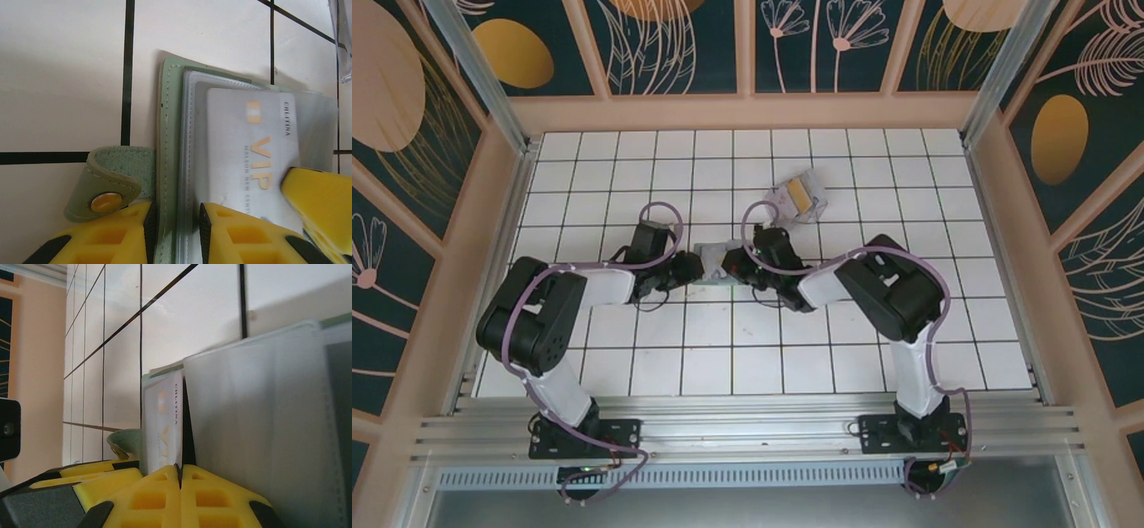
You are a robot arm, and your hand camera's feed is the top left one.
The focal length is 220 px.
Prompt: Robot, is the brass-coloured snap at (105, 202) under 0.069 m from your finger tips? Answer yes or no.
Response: Yes.

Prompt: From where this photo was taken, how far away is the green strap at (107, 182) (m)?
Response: 0.079 m.

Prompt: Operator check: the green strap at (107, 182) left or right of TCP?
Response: Left.

